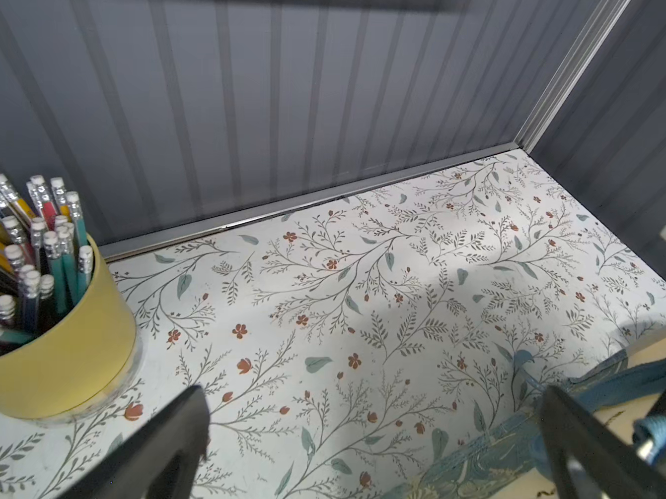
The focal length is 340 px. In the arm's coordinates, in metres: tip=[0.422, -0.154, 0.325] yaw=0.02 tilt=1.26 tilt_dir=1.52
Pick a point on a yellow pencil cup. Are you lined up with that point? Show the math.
Yellow pencil cup: at (60, 359)
Going straight down, the gripper lands: below the picture
Error right in the picture: about -0.187 m
Error up in the picture: about 0.065 m
Picture right, in the arm's axes = (cos(yaw), sin(yaw)) = (cos(0.02), sin(0.02)) = (1.000, 0.020)
Picture up, in the arm's axes = (-sin(yaw), cos(yaw)) = (-0.020, 1.000)
Move = error right * picture right + error up * picture up = -0.187 * (1.000, 0.020) + 0.065 * (-0.020, 1.000) = (-0.188, 0.061) m
Goal = tip + move = (0.422, -0.154) + (-0.188, 0.061) = (0.234, -0.093) m
Distance to move = sqrt((-0.188)^2 + 0.061^2) = 0.198 m
Lined up (within 0.02 m)? 0.198 >= 0.02, so no
